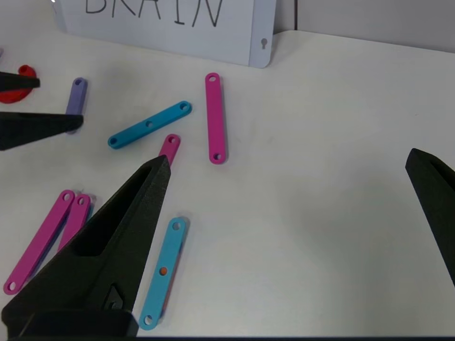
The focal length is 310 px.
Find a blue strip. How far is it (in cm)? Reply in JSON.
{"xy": [179, 110], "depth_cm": 40.3}
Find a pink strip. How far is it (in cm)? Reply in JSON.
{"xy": [40, 242], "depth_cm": 36.0}
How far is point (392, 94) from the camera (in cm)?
39.1
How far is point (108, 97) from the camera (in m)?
0.432
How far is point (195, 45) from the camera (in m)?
0.429
